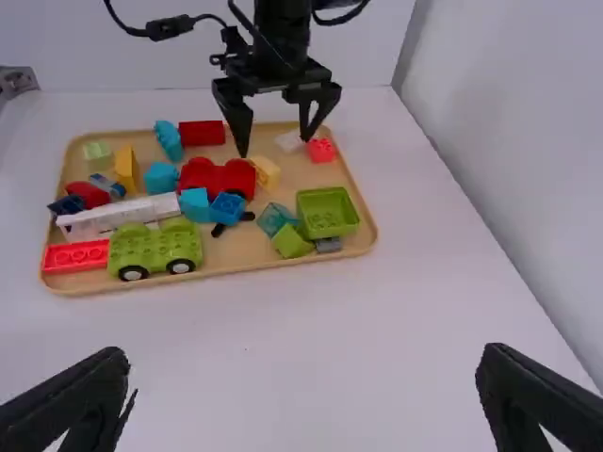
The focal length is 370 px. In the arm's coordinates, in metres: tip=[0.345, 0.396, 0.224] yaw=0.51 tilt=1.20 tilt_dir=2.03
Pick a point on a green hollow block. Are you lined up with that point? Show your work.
Green hollow block: at (326, 212)
Going straight down, the gripper lands: below the image
Error right in the image ≈ 0.052 m
Error up in the image ≈ 0.277 m
Image right, in the arm's axes = (cos(yaw), sin(yaw)) = (cos(0.51), sin(0.51)) = (0.873, 0.488)
Image up, in the arm's axes = (-sin(yaw), cos(yaw)) = (-0.488, 0.873)
Move = error right × image right + error up × image up = 0.052 × (0.873, 0.488) + 0.277 × (-0.488, 0.873) = (-0.090, 0.267) m
New position = tip + move = (0.345, 0.396) + (-0.090, 0.267) = (0.255, 0.663) m
Length of the move = √((-0.090)² + 0.267²) = 0.282 m
Lined up (within 0.02 m)? 0.282 ≥ 0.02, so no
